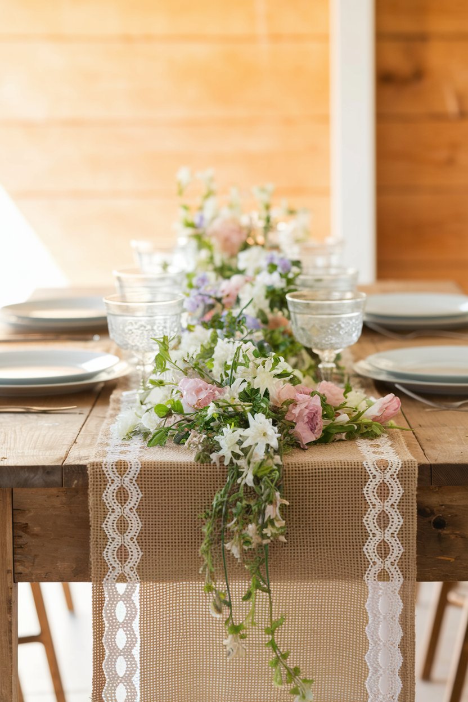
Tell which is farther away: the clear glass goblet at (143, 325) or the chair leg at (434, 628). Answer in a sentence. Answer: From the camera's viewpoint, the farther of the clear glass goblet at (143, 325) and the chair leg at (434, 628) is the chair leg.
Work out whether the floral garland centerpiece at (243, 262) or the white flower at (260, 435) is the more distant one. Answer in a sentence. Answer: Looking at the floral garland centerpiece at (243, 262) and the white flower at (260, 435), the one further back is the floral garland centerpiece.
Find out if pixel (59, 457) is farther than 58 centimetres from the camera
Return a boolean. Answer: true
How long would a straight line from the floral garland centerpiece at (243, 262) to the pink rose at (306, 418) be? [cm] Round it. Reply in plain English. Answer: Straight-line distance, the floral garland centerpiece at (243, 262) to the pink rose at (306, 418): 57 centimetres.
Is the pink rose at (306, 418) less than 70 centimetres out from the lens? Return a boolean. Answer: false
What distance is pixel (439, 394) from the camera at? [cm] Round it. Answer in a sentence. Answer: In camera coordinates, pixel (439, 394) has a depth of 160 centimetres.
